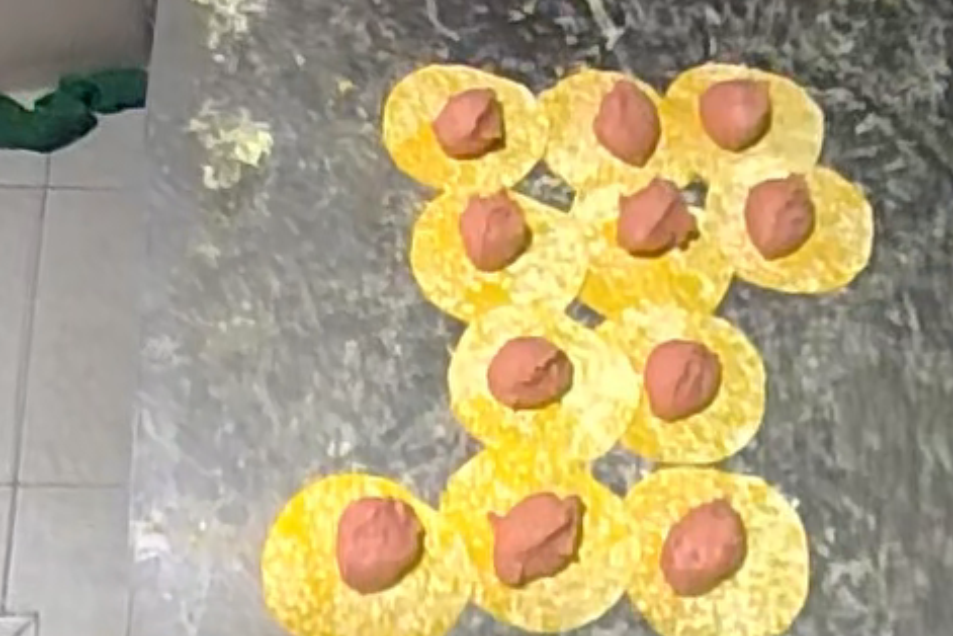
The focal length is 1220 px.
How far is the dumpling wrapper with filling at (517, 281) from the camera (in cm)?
58.5
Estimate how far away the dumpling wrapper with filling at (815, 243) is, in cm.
60.7
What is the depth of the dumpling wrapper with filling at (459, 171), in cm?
62.1
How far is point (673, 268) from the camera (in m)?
0.578
